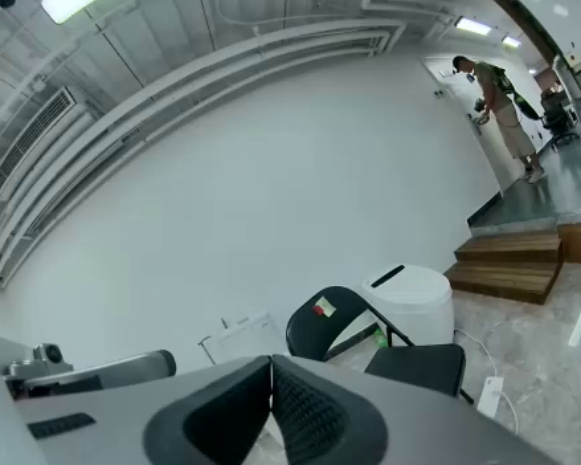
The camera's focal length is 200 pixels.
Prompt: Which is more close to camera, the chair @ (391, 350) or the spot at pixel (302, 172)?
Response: the chair @ (391, 350)

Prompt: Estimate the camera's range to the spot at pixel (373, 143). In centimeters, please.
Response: 188.9 cm

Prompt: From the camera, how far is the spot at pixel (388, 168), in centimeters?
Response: 186.7 cm

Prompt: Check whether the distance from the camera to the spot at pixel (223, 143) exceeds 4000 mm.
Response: no

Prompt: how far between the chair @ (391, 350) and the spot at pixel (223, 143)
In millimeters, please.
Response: 1983 mm

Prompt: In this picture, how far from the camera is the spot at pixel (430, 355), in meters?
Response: 0.623 m

